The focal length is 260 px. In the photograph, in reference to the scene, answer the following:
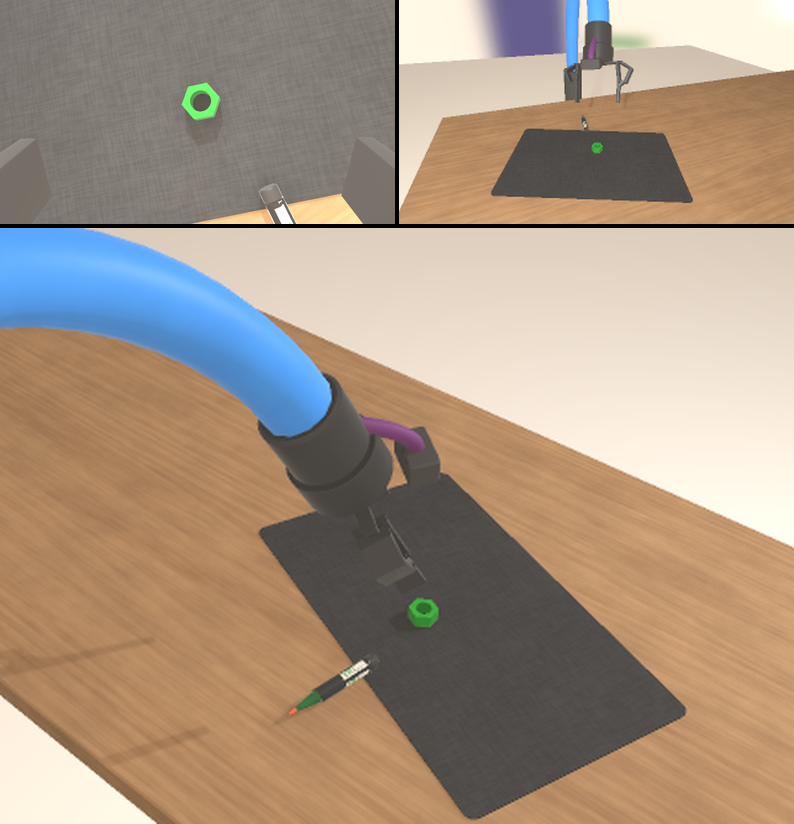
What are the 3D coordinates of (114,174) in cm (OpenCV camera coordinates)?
(-6.9, 5.2, 21.4)

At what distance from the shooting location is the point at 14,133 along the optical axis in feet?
0.760

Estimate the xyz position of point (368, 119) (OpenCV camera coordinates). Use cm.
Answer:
(12.7, 0.6, 19.0)

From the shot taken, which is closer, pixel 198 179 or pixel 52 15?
pixel 198 179

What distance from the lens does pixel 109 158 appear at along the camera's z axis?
216 mm

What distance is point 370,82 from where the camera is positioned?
0.193 meters

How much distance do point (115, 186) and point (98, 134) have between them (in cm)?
4.6

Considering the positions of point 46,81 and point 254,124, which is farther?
point 46,81

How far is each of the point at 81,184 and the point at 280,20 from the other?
21.3cm

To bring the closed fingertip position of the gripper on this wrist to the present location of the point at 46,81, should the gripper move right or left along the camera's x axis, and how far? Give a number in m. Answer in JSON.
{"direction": "left", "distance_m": 0.137}

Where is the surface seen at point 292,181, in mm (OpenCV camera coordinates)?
(71, 52, 193)

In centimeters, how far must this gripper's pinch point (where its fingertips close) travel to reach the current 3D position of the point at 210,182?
12.1

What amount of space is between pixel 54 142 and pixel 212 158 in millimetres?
140

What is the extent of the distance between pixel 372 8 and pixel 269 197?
0.164 meters

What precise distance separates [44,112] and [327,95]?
23.8 centimetres

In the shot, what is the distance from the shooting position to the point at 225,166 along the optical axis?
0.201 m

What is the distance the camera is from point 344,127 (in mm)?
192

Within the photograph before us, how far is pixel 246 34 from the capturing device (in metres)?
0.211

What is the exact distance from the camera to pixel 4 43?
24.4cm

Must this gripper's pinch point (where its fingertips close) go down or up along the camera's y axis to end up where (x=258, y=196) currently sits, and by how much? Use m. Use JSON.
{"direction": "down", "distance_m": 0.044}

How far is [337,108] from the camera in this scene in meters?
0.194

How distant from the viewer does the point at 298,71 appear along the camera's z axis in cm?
20.1

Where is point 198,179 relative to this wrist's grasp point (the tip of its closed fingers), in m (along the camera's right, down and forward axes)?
(0.001, 0.034, 0.117)

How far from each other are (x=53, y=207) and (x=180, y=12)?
0.198 m

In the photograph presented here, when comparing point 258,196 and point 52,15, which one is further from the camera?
point 52,15
